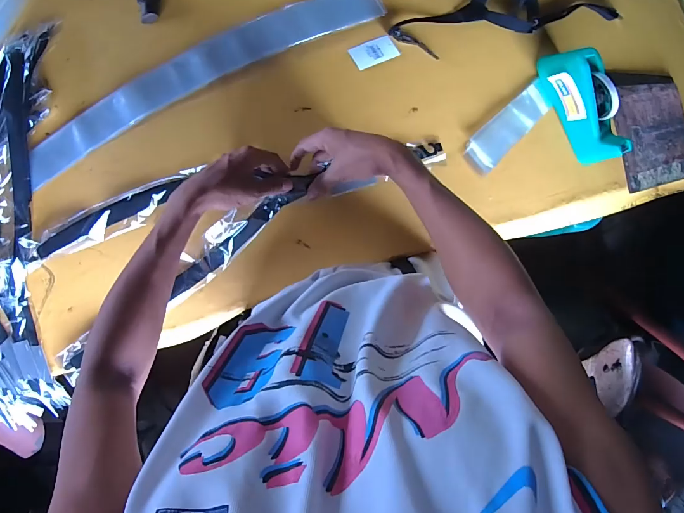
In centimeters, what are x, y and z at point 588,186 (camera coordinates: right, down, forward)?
(46.6, -14.4, 62.4)

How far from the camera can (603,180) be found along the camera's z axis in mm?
624

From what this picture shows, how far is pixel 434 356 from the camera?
29.6cm

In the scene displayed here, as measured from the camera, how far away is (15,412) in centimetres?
50.5

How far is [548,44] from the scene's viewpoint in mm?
579

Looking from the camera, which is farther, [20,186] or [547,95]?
[547,95]

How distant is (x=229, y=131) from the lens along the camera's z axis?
0.537m

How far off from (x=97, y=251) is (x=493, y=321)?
1.808 ft

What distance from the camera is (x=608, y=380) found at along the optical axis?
1.061m

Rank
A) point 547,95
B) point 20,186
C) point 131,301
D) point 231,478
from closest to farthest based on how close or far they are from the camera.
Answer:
1. point 231,478
2. point 131,301
3. point 20,186
4. point 547,95

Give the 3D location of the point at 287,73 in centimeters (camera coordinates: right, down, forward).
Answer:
(-7.7, -27.6, 53.4)

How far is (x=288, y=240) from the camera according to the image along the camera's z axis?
1.867 feet

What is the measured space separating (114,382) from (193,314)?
9.86 inches

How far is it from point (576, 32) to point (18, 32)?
1034 millimetres

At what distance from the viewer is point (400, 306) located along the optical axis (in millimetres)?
396

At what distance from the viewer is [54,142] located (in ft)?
1.571

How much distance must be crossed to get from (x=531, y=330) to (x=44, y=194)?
27.40 inches

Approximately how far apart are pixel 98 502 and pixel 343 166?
0.425m

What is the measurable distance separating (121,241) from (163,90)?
0.239 metres

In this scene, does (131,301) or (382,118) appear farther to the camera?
(382,118)

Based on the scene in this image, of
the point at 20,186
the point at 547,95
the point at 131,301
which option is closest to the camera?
the point at 131,301

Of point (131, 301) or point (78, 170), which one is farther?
point (78, 170)

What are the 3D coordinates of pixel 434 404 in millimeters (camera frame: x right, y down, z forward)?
(60, 92, 230)
